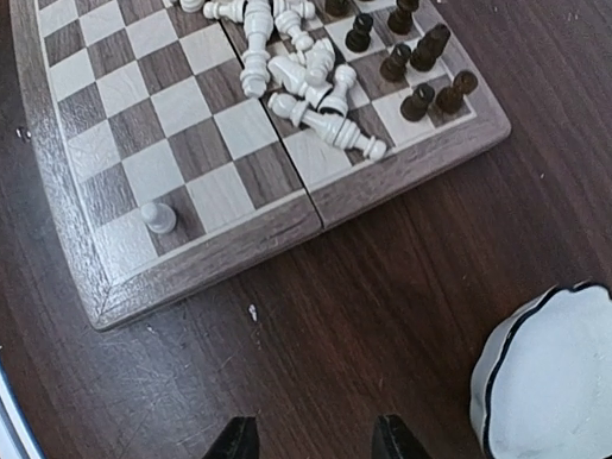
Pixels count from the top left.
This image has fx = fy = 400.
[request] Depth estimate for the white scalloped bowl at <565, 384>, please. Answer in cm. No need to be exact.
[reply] It's roughly 23 centimeters from the lens.
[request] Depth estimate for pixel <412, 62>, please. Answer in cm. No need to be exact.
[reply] It's roughly 23 centimeters from the lens.
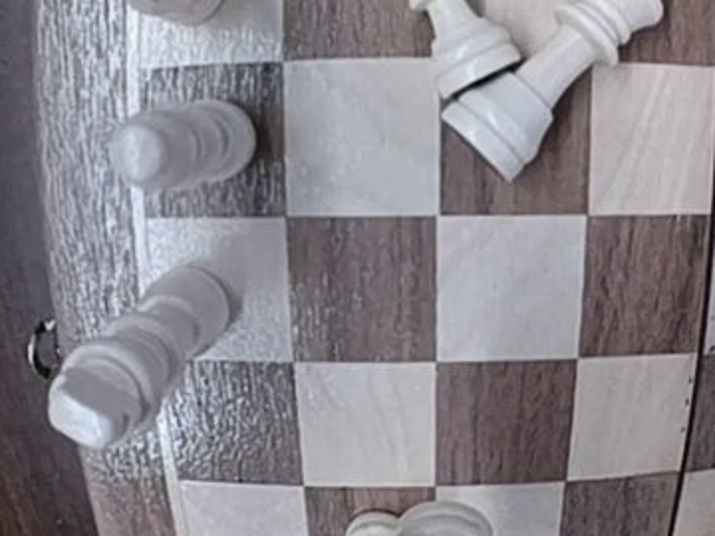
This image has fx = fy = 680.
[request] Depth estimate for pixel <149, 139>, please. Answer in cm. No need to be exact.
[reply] It's roughly 9 centimeters from the lens.
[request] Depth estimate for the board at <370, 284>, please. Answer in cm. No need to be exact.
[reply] It's roughly 13 centimeters from the lens.
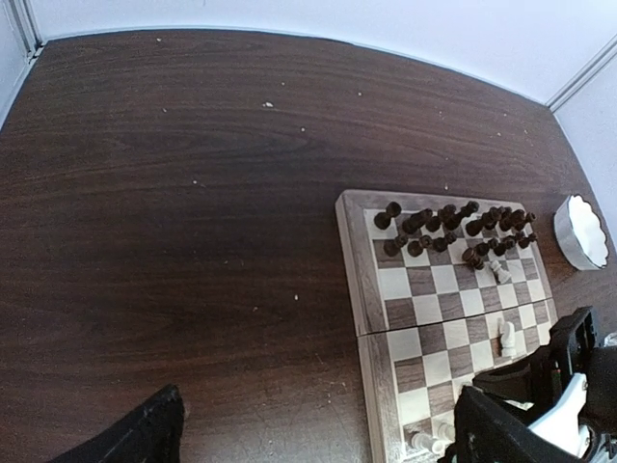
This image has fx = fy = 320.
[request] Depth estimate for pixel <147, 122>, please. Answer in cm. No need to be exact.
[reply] It's roughly 32 centimeters from the lens.
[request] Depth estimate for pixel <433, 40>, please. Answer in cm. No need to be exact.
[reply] It's roughly 51 centimeters from the lens.
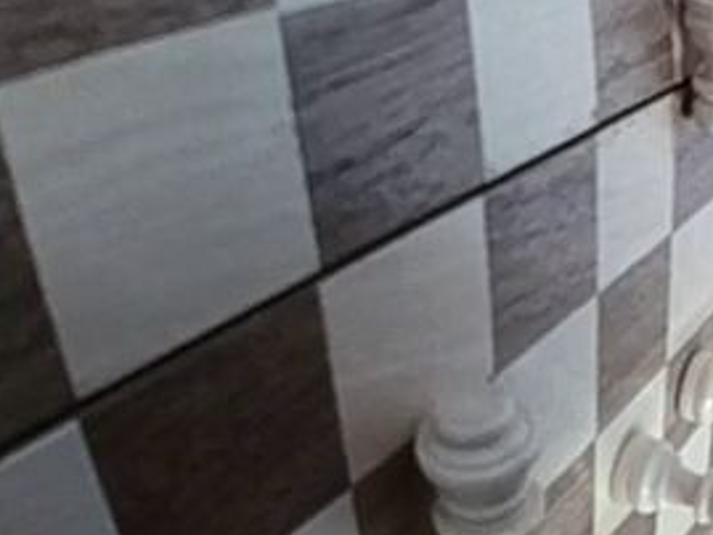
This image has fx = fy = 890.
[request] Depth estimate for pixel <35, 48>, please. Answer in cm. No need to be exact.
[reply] It's roughly 7 centimeters from the lens.
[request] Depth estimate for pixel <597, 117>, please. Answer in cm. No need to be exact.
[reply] It's roughly 13 centimeters from the lens.
